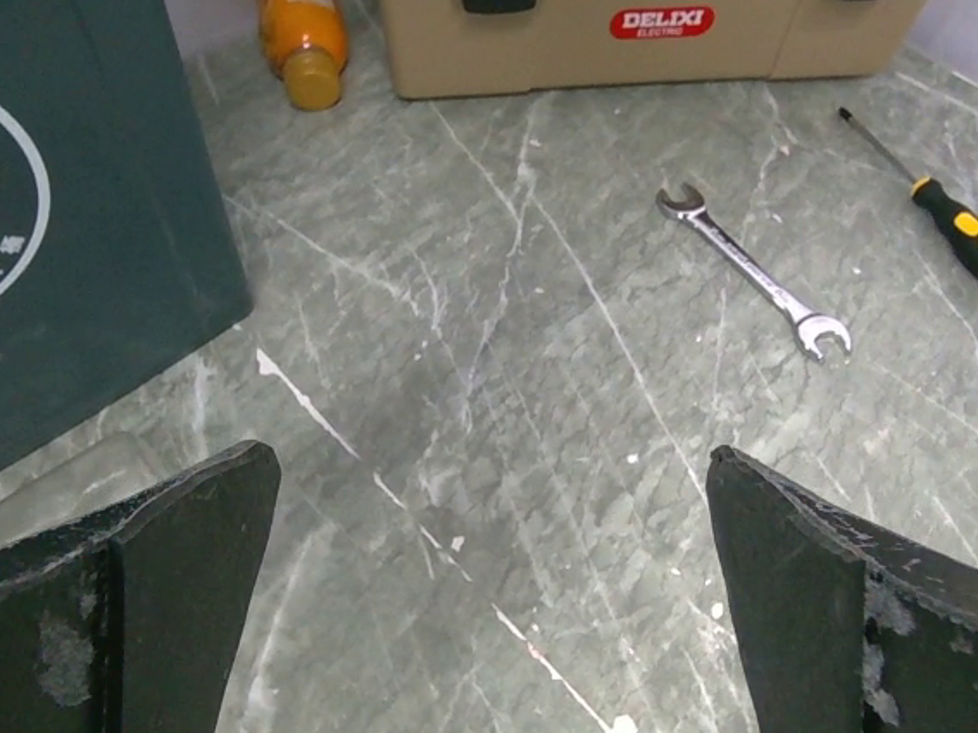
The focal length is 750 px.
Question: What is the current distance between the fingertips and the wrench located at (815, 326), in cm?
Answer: 39.2

